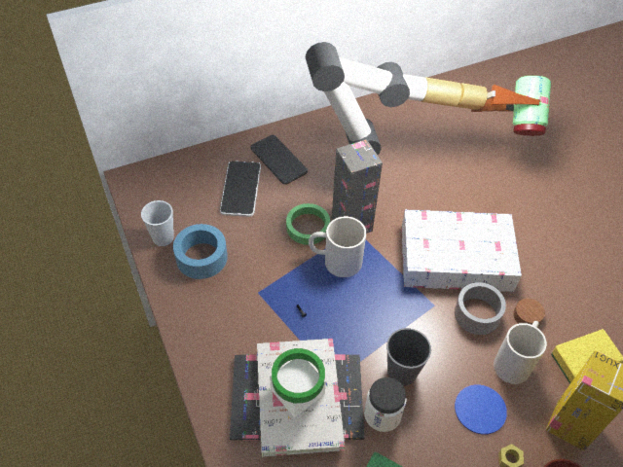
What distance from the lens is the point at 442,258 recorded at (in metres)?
1.46

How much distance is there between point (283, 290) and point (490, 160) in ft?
2.01

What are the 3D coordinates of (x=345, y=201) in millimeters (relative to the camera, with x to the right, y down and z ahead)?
(69, -65, 1469)

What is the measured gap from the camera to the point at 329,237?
1429 millimetres

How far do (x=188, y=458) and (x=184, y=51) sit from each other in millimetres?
1136

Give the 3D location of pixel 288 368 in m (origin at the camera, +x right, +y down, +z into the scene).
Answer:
(-0.041, 0.242, 1.278)

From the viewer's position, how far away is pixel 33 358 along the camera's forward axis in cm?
217.6

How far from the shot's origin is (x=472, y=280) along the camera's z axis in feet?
4.78

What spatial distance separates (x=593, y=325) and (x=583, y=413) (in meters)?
0.29

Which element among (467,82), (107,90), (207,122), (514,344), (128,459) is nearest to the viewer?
(514,344)

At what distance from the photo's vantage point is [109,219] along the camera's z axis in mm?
2502

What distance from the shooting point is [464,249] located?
147.2cm

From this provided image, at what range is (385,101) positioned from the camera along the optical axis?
1454mm

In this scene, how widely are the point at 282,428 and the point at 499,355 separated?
0.43 metres

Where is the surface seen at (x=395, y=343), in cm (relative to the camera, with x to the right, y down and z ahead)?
(15.8, 20.8, 133.9)

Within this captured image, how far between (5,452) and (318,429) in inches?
46.09

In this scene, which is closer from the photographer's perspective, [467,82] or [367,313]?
[367,313]

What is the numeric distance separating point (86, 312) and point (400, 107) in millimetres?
1200

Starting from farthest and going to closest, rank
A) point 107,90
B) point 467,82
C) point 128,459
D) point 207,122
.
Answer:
point 128,459, point 467,82, point 207,122, point 107,90

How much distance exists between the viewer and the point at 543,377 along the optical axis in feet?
4.50

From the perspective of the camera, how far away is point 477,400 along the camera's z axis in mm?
1336

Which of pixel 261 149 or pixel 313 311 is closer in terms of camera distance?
pixel 313 311

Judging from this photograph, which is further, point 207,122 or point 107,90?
point 207,122
